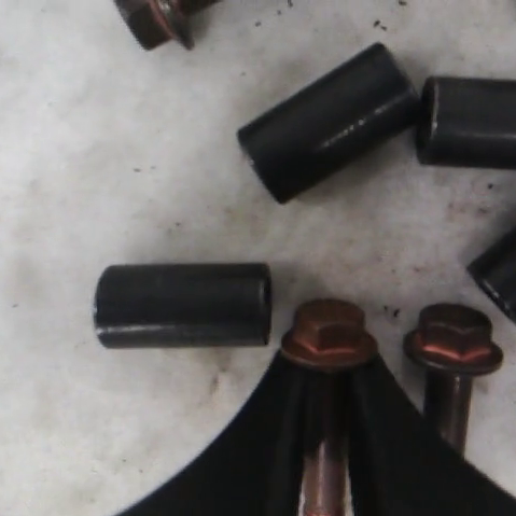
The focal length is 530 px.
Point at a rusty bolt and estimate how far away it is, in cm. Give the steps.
Pixel: (328, 339)
Opposite edges: (286, 335), (370, 335)
Span in pixels = 370 - 286 = 84 px
True span ≈ 1.8 cm
Distance from the camera = focal length * true span / span in pixels = 530 * 1.8 / 84 = 11.4 cm
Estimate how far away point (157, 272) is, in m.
0.112
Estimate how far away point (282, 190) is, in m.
0.105
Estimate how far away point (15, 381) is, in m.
0.125
